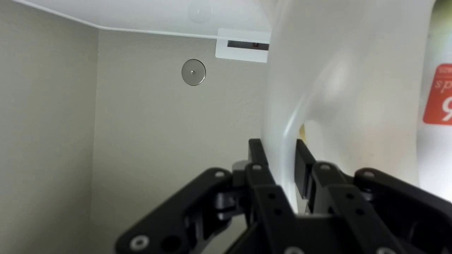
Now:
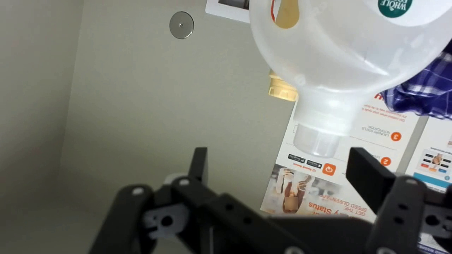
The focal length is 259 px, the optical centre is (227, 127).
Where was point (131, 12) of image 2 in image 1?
[144, 66]
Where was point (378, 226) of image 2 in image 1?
on the gripper
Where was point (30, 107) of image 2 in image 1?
[57, 172]
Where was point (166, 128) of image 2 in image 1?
[190, 175]
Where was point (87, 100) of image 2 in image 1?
[109, 154]
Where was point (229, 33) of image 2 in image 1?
[241, 74]
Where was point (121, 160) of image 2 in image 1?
[149, 211]
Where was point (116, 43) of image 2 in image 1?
[132, 97]
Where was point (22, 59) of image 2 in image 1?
[46, 129]
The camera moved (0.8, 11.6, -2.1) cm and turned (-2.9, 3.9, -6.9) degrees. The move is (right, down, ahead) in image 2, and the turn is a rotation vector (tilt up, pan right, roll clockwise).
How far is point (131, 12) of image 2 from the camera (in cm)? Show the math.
Match in image 1: (144, 66)
Lens distortion: small
Without the rotation = (144, 66) rotated by (2.9, -3.9, 6.9) degrees = (132, 39)
Shift in y = 39 - 12 = 27 px
Pixels from centre = 39 - 127 = -88 px
Depth = (focal length · move down - pixels from centre · move ahead) / shift = (259 · 11.6 - (-88) · (-2.1)) / 27 = (3004.4 - 184.8) / 27 = 2819.6 / 27 = 104.4 cm
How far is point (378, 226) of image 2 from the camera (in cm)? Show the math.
Match in image 1: it moves with the camera, so can't triangulate
Depth ≈ 8.2 cm
